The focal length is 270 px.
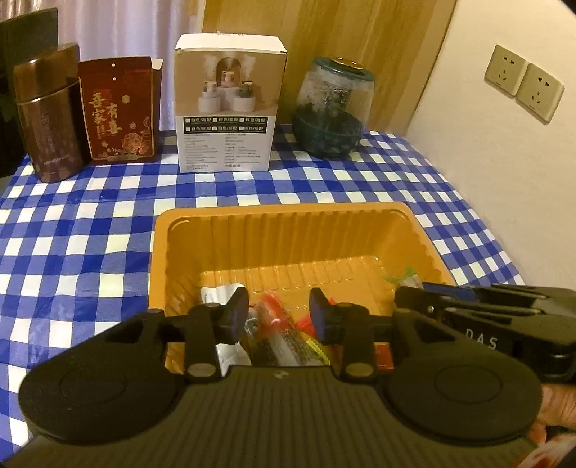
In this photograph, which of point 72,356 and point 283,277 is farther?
point 283,277

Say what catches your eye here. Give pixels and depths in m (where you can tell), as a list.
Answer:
- green glass jar [330, 112]
- brown tin [46, 114]
- red packet [274, 306]: 0.234 m
- orange plastic tray [288, 234]: 0.268 m
- red box [120, 108]: 0.288 m
- white carton [228, 108]: 0.308 m

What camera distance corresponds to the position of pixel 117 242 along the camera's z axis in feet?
0.865

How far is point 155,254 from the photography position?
0.198 metres

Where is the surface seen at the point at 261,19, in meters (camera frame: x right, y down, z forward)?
(-0.031, -0.334, 0.335)

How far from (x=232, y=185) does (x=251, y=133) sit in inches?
2.99

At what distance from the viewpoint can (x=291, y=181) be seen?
0.390m

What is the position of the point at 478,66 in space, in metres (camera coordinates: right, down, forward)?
(0.408, -0.332, 0.363)

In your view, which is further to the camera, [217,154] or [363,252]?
[217,154]

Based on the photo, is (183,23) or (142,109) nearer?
(142,109)

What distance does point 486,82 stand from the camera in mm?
361

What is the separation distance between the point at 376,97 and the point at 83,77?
54.9 cm

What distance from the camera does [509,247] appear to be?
0.377m

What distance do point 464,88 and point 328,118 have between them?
346 mm

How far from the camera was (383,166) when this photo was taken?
483 millimetres

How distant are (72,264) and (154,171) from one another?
184 millimetres

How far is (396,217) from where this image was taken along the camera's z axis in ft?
0.946

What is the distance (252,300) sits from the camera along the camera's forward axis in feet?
0.837
